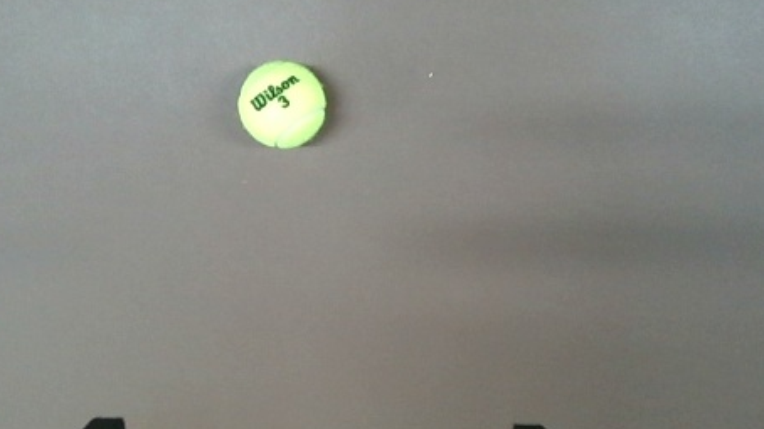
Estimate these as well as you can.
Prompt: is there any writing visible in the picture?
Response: Yes, there's some black printed writing visible.

Prompt: distance camera the ball seen at (283, 106)
A rough figure will do. Tell me briefly.
Response: Its depth is about 0.50 metres.

Prompt: What's the actual width across the ball seen at (283, 106)? A rough figure will do. Tell me briefly.
Response: Around 0.07 metres, I'd say.

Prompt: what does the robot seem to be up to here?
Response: It looks like the gripper is positioned over a flat surface, probably to pick up the tennis ball.

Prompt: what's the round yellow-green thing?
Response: a tennis ball

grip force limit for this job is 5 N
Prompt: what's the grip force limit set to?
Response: The grip force limit is 5 N.

